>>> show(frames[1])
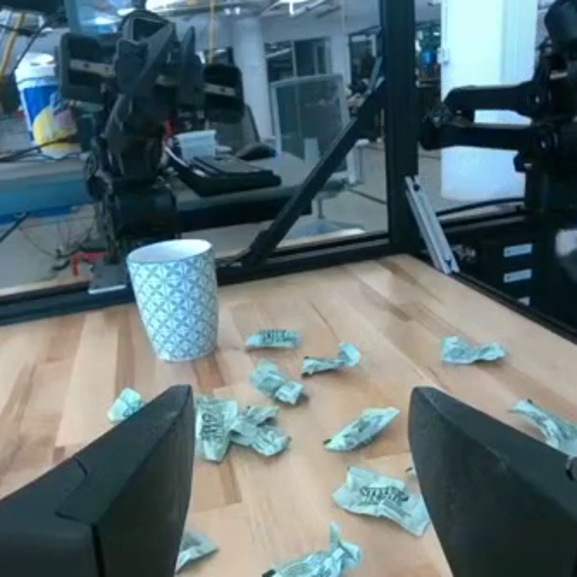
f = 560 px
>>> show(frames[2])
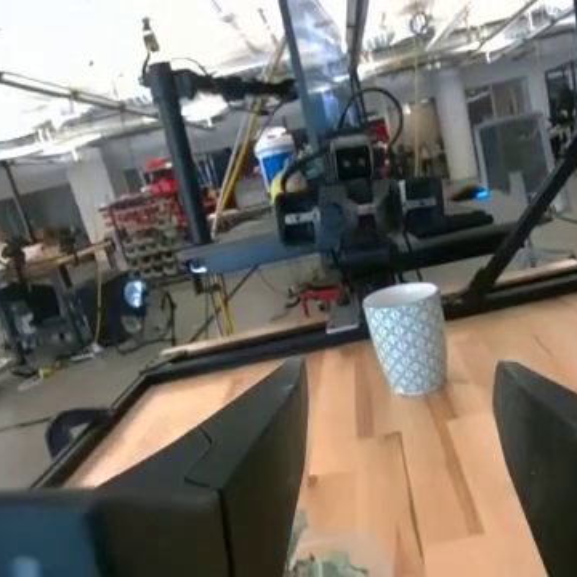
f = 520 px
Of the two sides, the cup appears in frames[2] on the right.
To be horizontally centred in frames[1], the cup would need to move right.
